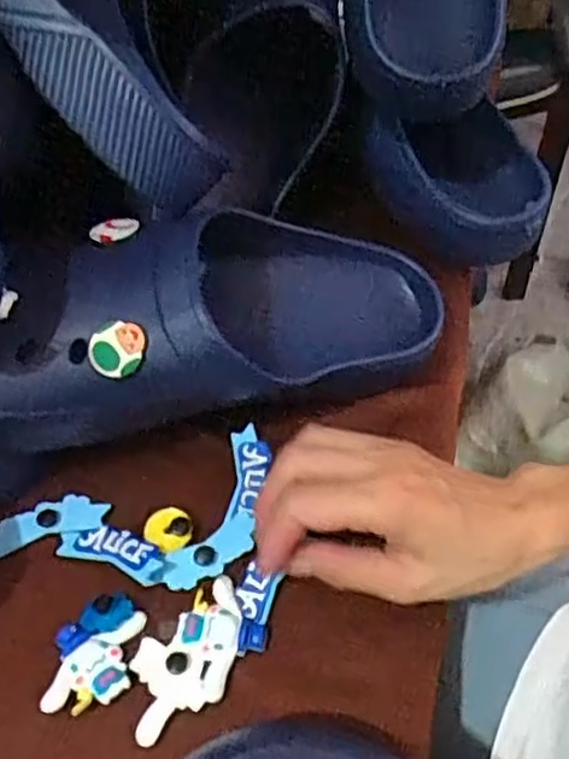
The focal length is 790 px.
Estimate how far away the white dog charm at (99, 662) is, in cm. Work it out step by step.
Edge pixels: (106, 595), (76, 716)
Physical size ≈ 6.0 cm
Size in pixels = sqrt((106 - 76)^2 + (716 - 595)^2) = 125 px
Depth = focal length * physical size / size in pixels = 790 * 6.0 / 125 = 37.9 cm
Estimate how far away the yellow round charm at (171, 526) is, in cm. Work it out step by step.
Edge pixels: (142, 529), (193, 529)
Physical size ≈ 2.7 cm
Size in pixels = 193 - 142 = 51 px
Depth = focal length * physical size / size in pixels = 790 * 2.7 / 51 = 41.8 cm
